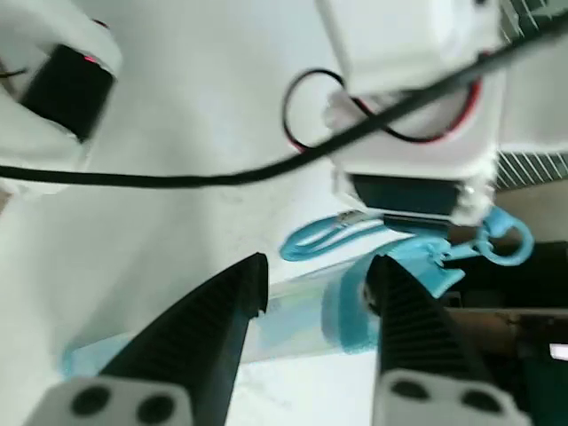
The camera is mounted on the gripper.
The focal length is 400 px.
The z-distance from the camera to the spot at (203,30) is 0.369 m.
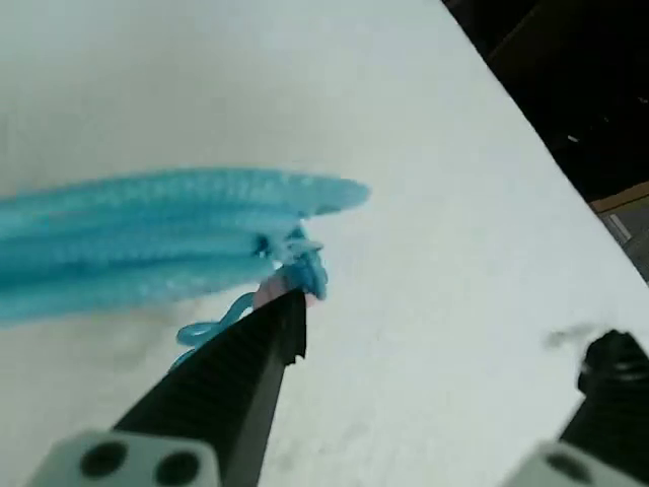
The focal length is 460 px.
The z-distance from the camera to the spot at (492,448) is 0.297 m.
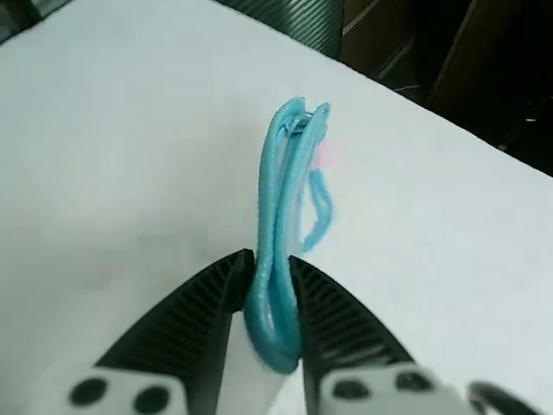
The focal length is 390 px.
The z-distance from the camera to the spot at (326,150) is 0.449 m.
